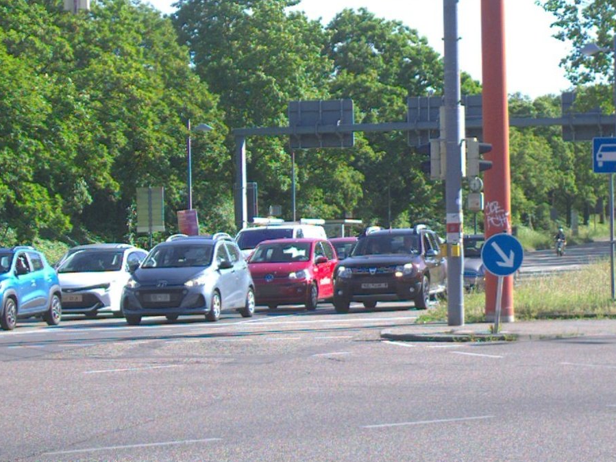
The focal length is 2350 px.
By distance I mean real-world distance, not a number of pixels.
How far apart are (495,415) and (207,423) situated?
7.97ft

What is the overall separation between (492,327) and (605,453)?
1658 cm

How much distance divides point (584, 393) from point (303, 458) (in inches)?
255

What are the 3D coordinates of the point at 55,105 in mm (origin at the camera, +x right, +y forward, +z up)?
(-7467, 69406, 3689)

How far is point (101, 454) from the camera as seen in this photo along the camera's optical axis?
15.6 metres

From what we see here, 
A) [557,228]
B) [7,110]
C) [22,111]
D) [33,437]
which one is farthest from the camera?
[22,111]

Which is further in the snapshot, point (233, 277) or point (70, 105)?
point (70, 105)

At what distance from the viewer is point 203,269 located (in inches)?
1636

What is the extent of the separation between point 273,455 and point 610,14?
59259mm

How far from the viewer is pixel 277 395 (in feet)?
68.6

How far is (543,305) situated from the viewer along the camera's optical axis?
126 ft

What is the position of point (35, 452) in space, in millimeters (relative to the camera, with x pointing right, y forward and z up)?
(-1822, 15633, -1472)

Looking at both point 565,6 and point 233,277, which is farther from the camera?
point 565,6

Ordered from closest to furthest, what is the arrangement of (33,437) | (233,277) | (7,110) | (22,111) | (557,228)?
(33,437) < (557,228) < (233,277) < (7,110) < (22,111)

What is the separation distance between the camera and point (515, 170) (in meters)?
37.5

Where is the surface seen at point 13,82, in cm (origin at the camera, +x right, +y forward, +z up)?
(-877, 6965, 438)

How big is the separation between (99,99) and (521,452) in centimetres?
5738

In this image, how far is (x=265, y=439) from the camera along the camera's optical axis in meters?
16.5

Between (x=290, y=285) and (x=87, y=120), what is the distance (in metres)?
27.0

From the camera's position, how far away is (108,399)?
20.7 m

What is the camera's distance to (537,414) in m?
18.8

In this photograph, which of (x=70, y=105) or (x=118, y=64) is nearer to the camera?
(x=70, y=105)

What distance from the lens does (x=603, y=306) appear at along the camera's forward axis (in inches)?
1523
